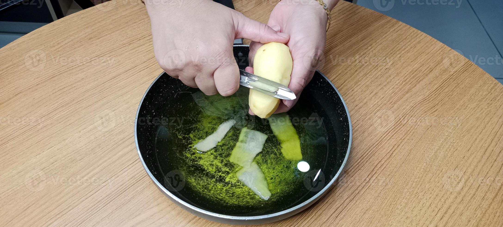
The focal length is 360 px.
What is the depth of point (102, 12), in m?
0.66
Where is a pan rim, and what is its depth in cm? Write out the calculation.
Pixel: (232, 217)
Edges: (143, 167), (338, 176)
Apparent size = √((338 − 143)² + (176 − 167)²) = 195 px
Real size ≈ 22.0 cm
Depth = focal length × real size / apparent size = 360 × 22.0 / 195 = 40.6 cm
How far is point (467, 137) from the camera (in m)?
0.52
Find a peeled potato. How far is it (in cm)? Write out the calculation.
Pixel: (273, 71)
Edges: (260, 116), (278, 43)
Apparent size = √((278 − 260)² + (116 − 43)²) = 75 px
Real size ≈ 10.4 cm
Depth = focal length × real size / apparent size = 360 × 10.4 / 75 = 49.9 cm
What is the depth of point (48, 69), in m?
0.58
